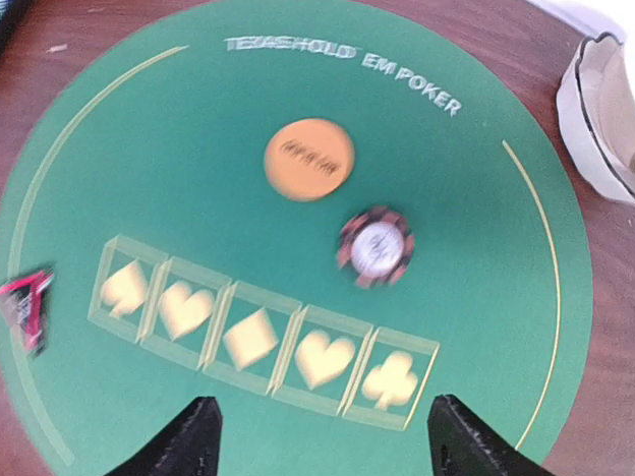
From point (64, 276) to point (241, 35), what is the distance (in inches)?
8.50

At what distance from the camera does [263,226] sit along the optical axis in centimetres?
20.5

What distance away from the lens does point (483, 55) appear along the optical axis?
0.699ft

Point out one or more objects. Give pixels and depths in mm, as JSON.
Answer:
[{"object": "orange disc", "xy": [309, 160], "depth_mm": 205}, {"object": "single red-edged poker chip", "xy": [376, 247], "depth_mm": 190}, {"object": "green mat", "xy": [142, 175], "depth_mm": 207}]

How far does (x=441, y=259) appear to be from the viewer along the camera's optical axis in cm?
20.4

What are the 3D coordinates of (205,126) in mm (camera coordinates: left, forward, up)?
(73, 209, 72)

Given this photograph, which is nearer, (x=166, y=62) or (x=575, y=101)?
(x=575, y=101)

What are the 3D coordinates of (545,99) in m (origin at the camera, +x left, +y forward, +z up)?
(-0.176, 0.211, 0.107)

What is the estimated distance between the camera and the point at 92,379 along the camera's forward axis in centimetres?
19.9

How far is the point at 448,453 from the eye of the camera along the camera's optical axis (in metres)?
0.080

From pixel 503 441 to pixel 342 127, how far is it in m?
0.189

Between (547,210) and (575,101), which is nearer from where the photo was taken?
(575,101)

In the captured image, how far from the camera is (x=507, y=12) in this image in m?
0.217

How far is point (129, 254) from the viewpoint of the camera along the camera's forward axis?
20.4cm

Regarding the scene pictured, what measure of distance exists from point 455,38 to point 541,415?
0.291 metres

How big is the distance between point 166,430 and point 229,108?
19.3cm

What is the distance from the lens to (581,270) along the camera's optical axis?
20.3 cm
